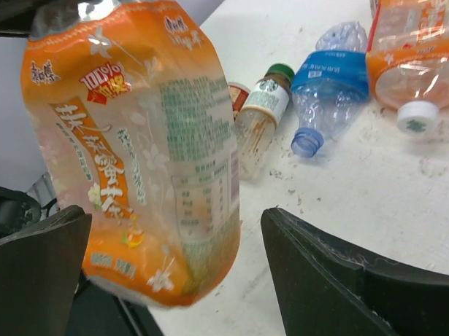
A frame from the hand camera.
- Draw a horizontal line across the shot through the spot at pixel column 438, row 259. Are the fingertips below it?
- No.
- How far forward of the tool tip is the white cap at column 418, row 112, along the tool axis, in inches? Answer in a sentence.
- The remaining forward travel before the fingers are even with the white cap at column 418, row 112 is 5.5 in.
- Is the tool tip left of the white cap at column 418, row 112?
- Yes.
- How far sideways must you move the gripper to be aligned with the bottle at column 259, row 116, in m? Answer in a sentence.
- In the left-right direction, the bottle at column 259, row 116 is displaced from the claw by 0.102 m to the right.
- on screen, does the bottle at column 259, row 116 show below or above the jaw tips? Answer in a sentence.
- The bottle at column 259, row 116 appears above the jaw tips in the 2D image.
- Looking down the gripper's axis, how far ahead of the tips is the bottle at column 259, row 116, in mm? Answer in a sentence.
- Along the gripper's pointing direction, the bottle at column 259, row 116 lies ahead of the fingertips by 228 mm.
